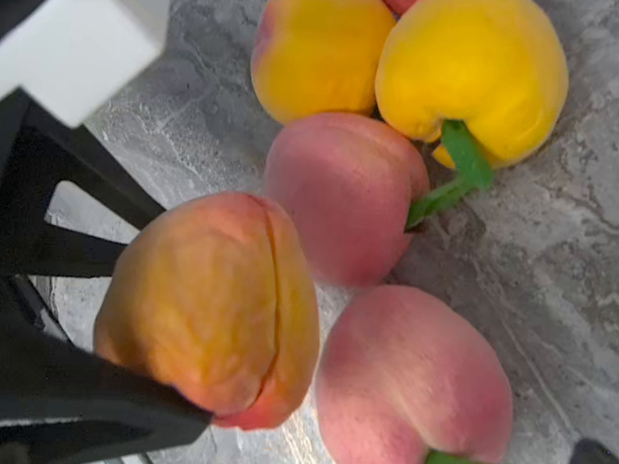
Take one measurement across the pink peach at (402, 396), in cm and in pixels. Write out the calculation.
Actual span: about 6.7 cm
Edge pixels: (327, 450), (484, 339)
Span in the image = sqrt((484 - 327)^2 + (450 - 339)^2) = 192 px
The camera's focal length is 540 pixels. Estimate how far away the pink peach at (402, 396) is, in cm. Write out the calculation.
Depth = focal length * actual span / span in the image = 540 * 6.7 / 192 = 18.8 cm
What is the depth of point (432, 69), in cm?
22.4
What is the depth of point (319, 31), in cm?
26.6
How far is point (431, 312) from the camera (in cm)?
19.1
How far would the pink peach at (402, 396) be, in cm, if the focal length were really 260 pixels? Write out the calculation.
Depth = focal length * actual span / span in the image = 260 * 6.7 / 192 = 9.1 cm
